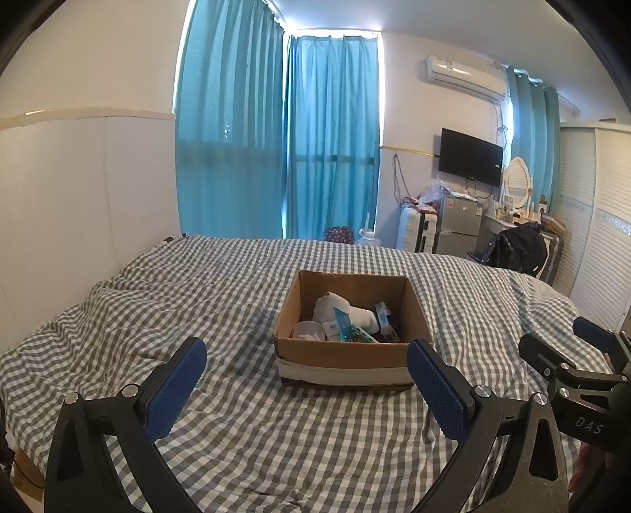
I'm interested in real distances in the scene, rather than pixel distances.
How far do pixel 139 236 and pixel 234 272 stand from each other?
35.1cm

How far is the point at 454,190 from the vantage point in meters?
1.901

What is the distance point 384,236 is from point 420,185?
2.038 ft

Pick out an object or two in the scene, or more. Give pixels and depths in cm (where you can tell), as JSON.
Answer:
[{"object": "white roll", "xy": [347, 310]}, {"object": "clear cup", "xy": [306, 330]}, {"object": "open cardboard box", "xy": [347, 357], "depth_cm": 29.3}, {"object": "small blue-and-white carton", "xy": [383, 320], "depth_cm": 41.3}, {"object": "bed", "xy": [197, 300], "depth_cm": 50.5}, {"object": "television", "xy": [470, 157], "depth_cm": 169.4}]

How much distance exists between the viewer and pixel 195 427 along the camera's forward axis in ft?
0.774

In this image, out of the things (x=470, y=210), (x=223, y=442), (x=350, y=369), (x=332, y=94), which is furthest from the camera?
(x=332, y=94)

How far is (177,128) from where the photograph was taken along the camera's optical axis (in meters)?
0.761

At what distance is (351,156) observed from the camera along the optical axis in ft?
7.026

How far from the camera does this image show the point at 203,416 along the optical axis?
0.255m

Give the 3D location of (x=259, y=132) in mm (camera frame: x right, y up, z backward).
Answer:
(-336, 992, -1528)

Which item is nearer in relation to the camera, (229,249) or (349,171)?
(229,249)

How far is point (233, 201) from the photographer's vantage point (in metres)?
1.371

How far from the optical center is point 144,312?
1.351ft

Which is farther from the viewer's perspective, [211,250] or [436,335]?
[211,250]

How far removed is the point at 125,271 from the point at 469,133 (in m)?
2.675

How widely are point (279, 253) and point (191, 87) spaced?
33.62 inches

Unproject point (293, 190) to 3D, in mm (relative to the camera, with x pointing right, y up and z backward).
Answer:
(-129, 792, -2298)

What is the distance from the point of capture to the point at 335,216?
2.413 m
